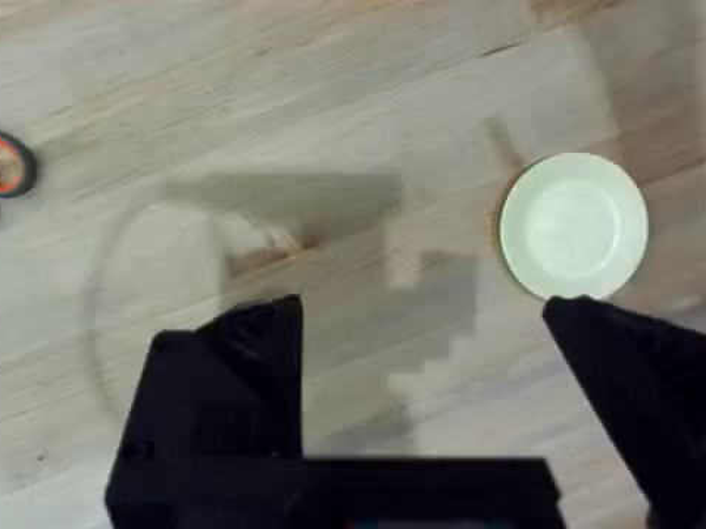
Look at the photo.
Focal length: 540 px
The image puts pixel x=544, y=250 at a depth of 42.3 cm.
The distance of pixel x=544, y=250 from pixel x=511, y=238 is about 2.9 cm.
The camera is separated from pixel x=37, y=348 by 37.1 cm.
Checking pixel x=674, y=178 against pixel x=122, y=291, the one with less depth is pixel x=122, y=291.
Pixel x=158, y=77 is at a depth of 37.8 cm.
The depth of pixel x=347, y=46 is 39.8 cm.
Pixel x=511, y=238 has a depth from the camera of 41.7 cm.
